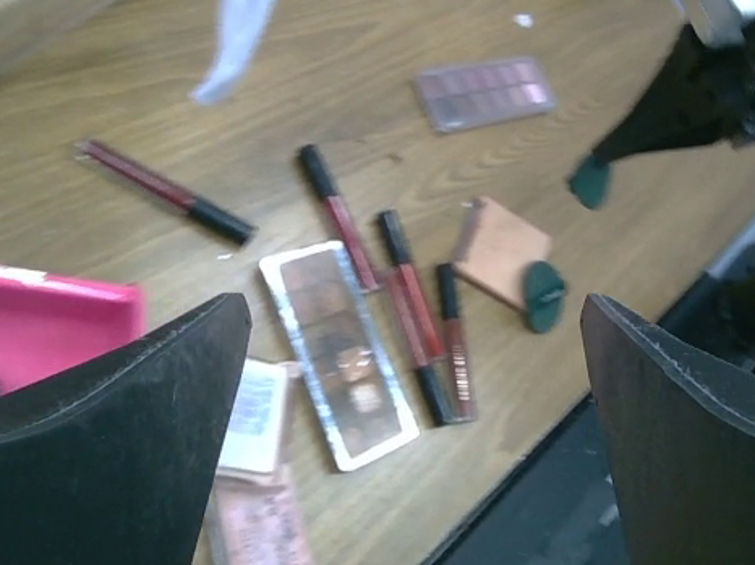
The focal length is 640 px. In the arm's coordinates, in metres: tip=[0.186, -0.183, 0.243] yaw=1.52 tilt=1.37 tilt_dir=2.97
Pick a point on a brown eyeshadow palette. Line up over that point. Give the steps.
Brown eyeshadow palette: pixel (473, 96)
Going straight down, the gripper lands at: (207, 434)
Offset right in the image ≈ 0.163 m
Offset up in the image ≈ 0.272 m
Image right, in the arm's axes = (cos(yaw), sin(yaw)) = (cos(1.52), sin(1.52)) = (0.051, 0.999)
Image up, in the arm's axes = (-sin(yaw), cos(yaw)) = (-0.999, 0.051)
Move = offset right · image right + offset up · image up = 0.163 · (0.051, 0.999) + 0.272 · (-0.999, 0.051) = (-0.263, 0.177) m
New position = tip + move = (0.186, -0.183) + (-0.263, 0.177) = (-0.077, -0.006) m
Length of the move = √((-0.263)² + 0.177²) = 0.317 m
Lined up before moving (within 0.02 m)? 0.317 ≥ 0.02, so no
